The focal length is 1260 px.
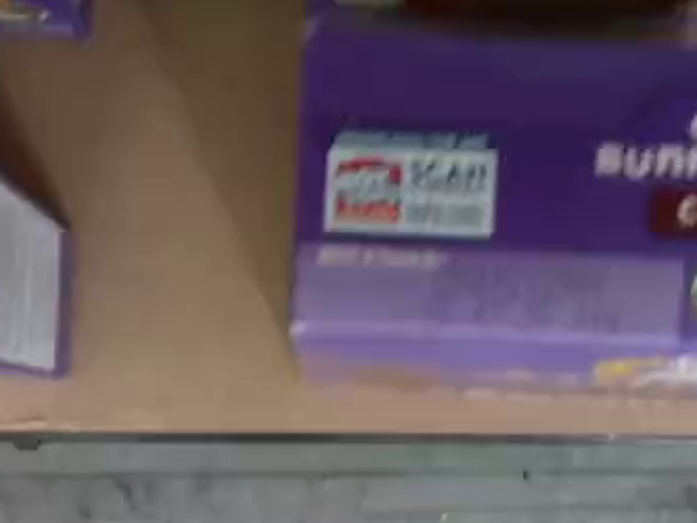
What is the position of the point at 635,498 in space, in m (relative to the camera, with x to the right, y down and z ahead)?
(0.102, 0.085, 0.452)

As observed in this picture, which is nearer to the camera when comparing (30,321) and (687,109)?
(687,109)

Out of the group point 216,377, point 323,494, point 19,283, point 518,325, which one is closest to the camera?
point 518,325

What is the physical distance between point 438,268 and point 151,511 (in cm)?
28.6

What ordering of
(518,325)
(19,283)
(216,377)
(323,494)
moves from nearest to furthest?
(518,325), (19,283), (216,377), (323,494)

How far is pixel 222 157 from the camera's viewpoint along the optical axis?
391 millimetres

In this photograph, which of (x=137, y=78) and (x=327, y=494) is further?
(x=327, y=494)

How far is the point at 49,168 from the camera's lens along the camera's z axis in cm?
38.8

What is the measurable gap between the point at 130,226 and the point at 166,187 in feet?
0.05

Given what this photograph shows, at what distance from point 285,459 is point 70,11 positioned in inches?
6.85

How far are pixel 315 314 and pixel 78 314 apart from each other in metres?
0.21

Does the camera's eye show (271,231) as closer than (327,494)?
Yes

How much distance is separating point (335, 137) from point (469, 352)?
0.04m

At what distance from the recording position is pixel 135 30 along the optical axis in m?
0.39

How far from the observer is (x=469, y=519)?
44.9 cm

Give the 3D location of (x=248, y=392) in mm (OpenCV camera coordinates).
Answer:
(-31, 40, 385)

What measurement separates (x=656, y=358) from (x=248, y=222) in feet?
0.69

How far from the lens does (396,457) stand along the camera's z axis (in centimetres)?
45.2

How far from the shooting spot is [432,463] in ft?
1.48

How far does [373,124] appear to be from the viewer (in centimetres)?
19.1

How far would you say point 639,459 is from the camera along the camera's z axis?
45.4cm

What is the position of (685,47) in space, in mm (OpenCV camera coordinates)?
(51, -32, 197)

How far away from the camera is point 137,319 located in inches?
15.18
